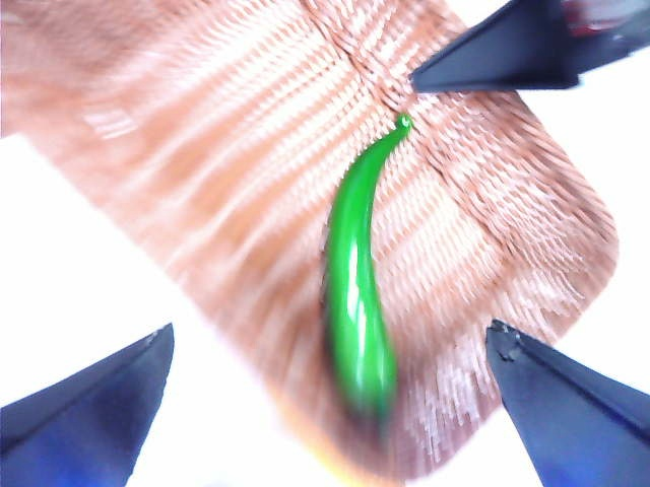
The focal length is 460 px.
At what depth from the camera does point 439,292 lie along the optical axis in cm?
28.0

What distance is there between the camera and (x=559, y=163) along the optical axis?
0.265 m

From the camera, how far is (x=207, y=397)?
0.092 m

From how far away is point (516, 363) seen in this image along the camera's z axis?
3.96 inches

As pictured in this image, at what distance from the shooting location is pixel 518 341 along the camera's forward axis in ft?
0.334

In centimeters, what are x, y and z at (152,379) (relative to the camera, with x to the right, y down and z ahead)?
(-4.0, 3.0, 10.3)

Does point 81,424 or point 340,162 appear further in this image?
point 340,162

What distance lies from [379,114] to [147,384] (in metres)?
0.228

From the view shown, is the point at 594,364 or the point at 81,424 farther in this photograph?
the point at 594,364

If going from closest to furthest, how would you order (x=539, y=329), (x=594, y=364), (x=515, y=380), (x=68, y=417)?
(x=68, y=417), (x=515, y=380), (x=539, y=329), (x=594, y=364)

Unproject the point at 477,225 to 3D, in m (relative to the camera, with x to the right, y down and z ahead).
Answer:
(0.092, -0.012, 0.293)

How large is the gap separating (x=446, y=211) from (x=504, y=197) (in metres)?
0.035

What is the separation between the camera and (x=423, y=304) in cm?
27.6

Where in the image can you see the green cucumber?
(358, 294)

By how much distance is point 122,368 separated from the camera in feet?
0.297

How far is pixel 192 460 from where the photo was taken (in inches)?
3.39

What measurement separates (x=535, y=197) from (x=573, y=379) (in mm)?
214
